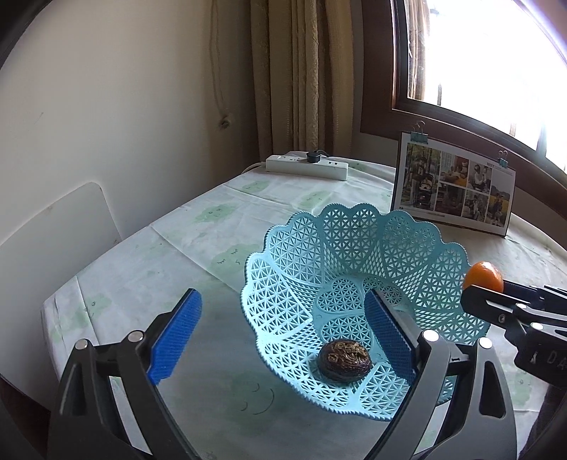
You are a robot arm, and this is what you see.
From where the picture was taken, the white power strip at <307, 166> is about 45.5 centimeters away.
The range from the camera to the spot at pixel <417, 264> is 20.4 centimeters.
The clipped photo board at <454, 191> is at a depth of 28.8 centimeters.
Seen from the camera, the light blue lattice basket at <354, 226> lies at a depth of 24.0 centimeters.
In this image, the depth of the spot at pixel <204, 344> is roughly 16.1 centimeters.
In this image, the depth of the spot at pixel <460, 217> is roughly 29.5 centimeters.
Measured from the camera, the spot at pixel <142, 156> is 49.8 centimeters away.
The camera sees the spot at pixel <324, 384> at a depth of 11.4 centimeters.
